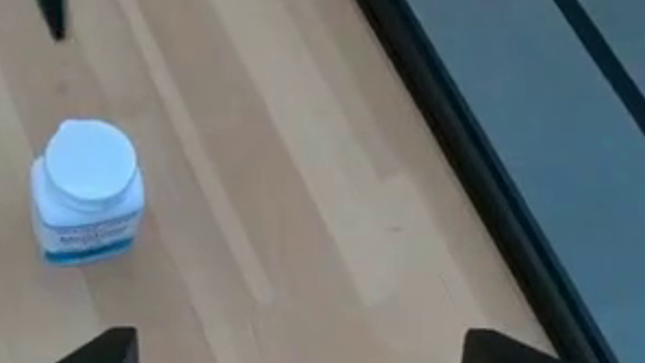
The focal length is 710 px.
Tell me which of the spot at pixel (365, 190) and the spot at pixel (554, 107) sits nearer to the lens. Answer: spot at pixel (365, 190)
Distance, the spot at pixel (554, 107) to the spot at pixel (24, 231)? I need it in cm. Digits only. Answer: 172.6
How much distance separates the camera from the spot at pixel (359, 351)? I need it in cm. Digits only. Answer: 39.2
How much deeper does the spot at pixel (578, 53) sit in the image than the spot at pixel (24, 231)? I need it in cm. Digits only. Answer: 166.3
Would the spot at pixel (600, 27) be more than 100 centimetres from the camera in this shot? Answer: yes
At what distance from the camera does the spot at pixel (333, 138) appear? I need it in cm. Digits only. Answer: 44.8
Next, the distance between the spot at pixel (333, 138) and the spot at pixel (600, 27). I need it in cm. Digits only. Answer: 184.8
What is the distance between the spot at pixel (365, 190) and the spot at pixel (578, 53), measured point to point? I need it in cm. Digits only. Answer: 174.0
